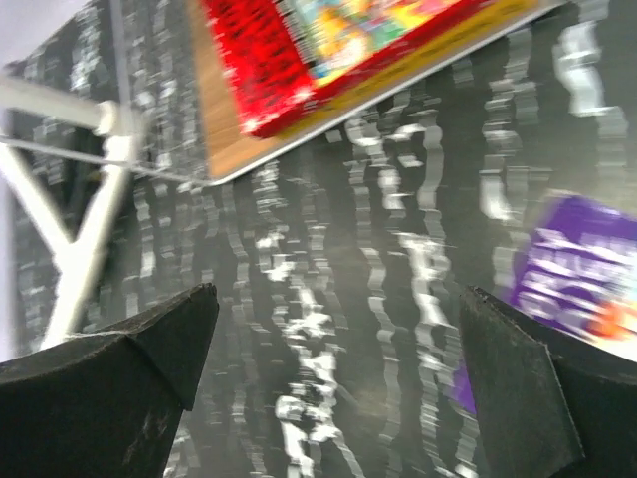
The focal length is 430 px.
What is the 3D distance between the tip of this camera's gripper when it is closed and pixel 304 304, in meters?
0.19

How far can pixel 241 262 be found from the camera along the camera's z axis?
1.269 feet

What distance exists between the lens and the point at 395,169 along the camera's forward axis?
0.963 feet

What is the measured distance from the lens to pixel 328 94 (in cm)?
27.6

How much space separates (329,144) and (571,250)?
19.0 centimetres

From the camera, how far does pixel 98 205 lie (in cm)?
49.7

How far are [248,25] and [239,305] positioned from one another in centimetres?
22.2

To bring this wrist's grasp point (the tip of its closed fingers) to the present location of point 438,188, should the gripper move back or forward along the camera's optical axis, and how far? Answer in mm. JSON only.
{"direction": "forward", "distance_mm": 124}

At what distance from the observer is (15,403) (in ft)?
0.21

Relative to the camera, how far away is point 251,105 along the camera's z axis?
0.986 ft

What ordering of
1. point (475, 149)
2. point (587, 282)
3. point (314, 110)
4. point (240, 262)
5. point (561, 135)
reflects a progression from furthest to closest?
point (240, 262) > point (314, 110) > point (475, 149) > point (561, 135) > point (587, 282)

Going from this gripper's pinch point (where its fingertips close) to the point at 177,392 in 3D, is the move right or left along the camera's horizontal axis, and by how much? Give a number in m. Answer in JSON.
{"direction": "left", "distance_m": 0.043}

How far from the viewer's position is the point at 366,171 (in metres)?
0.31

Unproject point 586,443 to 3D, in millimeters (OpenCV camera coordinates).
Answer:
(42, 32, 64)

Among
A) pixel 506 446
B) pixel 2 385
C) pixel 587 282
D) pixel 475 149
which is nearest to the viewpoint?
pixel 2 385

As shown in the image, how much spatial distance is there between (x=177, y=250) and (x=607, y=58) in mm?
388

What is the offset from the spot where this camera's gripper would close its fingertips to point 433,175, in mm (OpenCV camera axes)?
(70, -60, 127)

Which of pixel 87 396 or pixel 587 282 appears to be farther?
pixel 587 282

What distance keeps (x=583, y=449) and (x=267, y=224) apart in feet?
1.05

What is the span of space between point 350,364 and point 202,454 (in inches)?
7.85

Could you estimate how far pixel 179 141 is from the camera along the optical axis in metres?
0.45

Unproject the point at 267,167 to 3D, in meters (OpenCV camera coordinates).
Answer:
(-0.042, -0.060, 0.371)

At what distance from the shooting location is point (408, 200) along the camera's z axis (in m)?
0.29

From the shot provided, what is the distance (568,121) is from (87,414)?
0.821 feet

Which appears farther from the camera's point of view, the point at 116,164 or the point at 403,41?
the point at 116,164

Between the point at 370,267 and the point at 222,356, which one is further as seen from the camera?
the point at 222,356

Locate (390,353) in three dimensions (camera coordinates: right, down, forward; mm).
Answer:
(50, 78, 290)
